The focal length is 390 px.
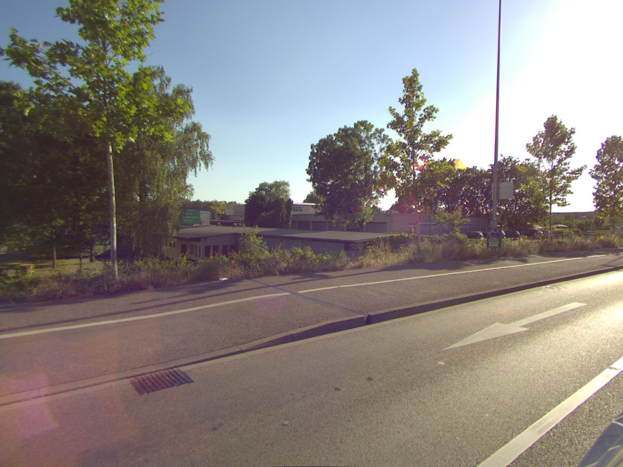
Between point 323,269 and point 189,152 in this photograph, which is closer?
point 323,269

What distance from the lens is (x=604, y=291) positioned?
898 centimetres

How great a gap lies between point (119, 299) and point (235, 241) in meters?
36.8

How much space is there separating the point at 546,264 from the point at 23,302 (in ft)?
49.2

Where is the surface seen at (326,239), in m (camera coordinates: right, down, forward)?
(1.18, 0.49, 30.95)

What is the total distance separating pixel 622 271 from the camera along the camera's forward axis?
523 inches

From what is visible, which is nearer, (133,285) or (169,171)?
(133,285)

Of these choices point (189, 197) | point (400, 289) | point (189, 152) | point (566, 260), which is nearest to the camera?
point (400, 289)

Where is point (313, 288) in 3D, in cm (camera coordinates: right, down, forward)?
(5, 108, 797)

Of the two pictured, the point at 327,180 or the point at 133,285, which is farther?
the point at 327,180

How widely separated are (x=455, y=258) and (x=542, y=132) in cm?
1555

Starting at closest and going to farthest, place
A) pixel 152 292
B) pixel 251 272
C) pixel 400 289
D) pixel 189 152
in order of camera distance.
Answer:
pixel 152 292 → pixel 400 289 → pixel 251 272 → pixel 189 152

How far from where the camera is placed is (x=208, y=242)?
136 ft

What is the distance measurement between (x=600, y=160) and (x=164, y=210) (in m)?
36.4

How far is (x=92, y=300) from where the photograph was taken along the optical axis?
678 cm

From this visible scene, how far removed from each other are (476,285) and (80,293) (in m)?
8.46

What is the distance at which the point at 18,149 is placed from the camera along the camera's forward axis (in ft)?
87.0

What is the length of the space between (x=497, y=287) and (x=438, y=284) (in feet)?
4.32

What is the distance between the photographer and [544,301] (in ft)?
25.6

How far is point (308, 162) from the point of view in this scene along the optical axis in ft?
153

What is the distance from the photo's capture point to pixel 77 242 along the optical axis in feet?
108

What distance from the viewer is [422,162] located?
16.2 meters

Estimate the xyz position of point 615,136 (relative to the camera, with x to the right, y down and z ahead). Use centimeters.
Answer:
(2488, -761, 3137)
